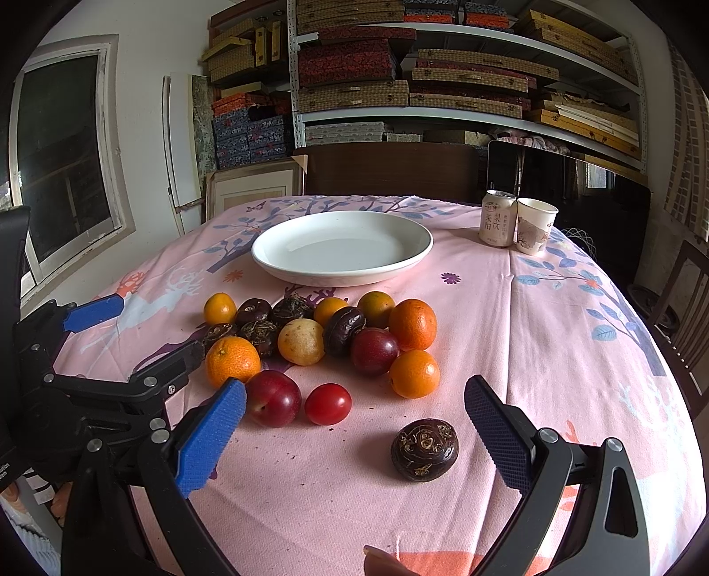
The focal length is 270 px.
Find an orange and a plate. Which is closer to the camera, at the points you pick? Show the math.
Orange: pixel (414, 372), depth ≈ 18.0 cm
Plate: pixel (348, 247), depth ≈ 42.0 cm
Depths: 18.0 < 42.0
Answer: orange
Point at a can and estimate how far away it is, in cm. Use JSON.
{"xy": [498, 219], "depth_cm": 39.1}
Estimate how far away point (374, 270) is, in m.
0.282
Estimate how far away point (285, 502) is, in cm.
12.7
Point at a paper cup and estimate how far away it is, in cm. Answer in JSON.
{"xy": [535, 216], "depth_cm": 34.3}
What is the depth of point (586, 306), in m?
0.252
